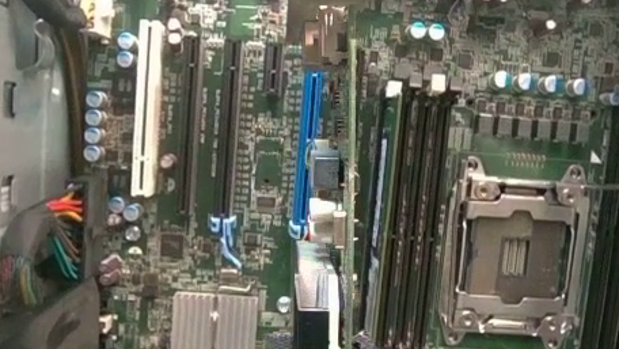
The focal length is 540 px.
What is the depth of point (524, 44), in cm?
27.5
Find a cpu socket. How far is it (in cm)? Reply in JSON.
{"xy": [516, 232], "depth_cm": 28.3}
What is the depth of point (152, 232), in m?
0.281
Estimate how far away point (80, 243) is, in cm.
25.8
